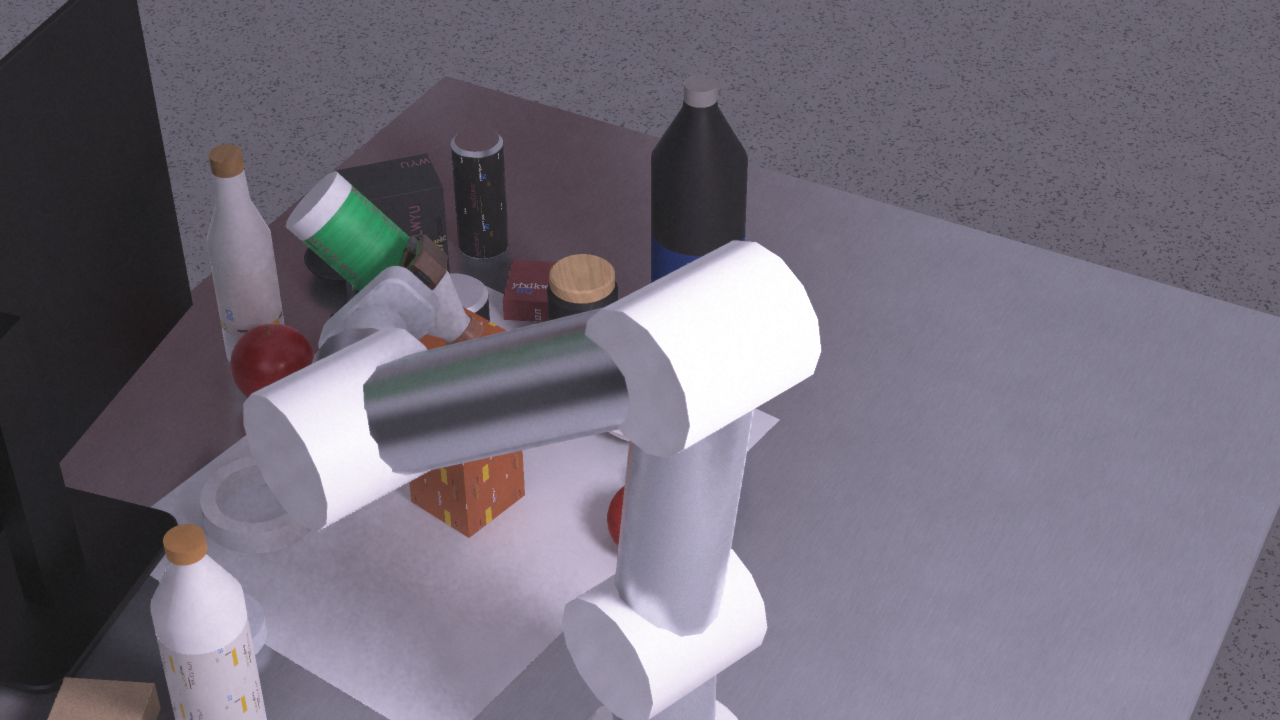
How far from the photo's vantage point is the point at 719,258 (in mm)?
1228

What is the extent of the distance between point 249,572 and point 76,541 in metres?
0.147

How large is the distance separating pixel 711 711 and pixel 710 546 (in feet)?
0.655

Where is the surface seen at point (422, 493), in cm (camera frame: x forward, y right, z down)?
(175.8, -19.3, 11.9)

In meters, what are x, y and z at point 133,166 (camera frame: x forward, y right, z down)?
(1.702, -0.436, -0.166)

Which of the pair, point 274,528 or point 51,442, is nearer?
point 51,442

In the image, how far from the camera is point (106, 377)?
5.676 ft

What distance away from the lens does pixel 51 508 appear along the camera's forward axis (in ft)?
5.364

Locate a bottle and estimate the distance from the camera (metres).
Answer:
(204, 634), 1.456 metres

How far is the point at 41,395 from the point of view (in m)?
1.586

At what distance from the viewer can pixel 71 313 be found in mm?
1654

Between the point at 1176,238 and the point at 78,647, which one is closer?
the point at 78,647

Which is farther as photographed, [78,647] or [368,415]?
[78,647]

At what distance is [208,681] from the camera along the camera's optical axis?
148.6 centimetres

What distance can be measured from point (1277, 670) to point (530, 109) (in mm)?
1259

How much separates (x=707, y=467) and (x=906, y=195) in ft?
7.664

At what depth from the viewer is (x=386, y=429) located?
4.189ft

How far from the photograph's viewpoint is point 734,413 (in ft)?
3.967
